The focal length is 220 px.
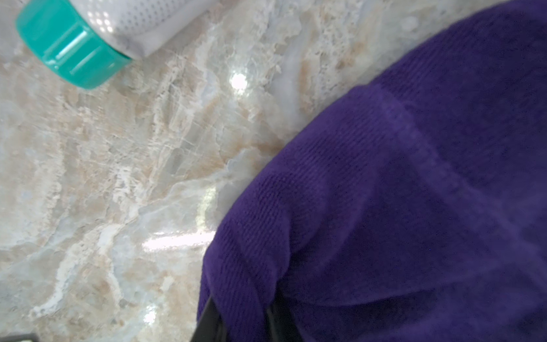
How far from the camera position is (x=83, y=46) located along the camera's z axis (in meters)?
0.06

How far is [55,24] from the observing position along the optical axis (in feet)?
0.19

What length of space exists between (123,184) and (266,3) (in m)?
0.10

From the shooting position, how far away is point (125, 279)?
11.8 cm

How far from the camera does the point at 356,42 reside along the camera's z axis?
3.50 inches

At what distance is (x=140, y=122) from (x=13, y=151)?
0.07 meters

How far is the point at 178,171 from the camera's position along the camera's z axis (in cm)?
10.2

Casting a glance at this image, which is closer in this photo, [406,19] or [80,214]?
[406,19]

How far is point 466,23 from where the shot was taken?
0.281ft

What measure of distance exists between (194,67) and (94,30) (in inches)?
1.42

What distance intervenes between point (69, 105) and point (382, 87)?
0.14 m

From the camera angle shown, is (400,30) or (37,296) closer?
(400,30)

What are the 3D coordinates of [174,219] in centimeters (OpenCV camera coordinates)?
(-5.1, 2.3, 10.9)

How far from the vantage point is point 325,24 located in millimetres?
87

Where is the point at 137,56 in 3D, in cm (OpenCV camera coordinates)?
(-5.0, -3.9, 7.5)

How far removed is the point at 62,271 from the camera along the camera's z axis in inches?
4.61

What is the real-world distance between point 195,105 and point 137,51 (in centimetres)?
2.8

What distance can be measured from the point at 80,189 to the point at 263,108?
10.0 centimetres

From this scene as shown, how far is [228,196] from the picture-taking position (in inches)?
4.17

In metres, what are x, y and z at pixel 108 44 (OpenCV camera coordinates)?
(-0.053, -0.038, 0.065)
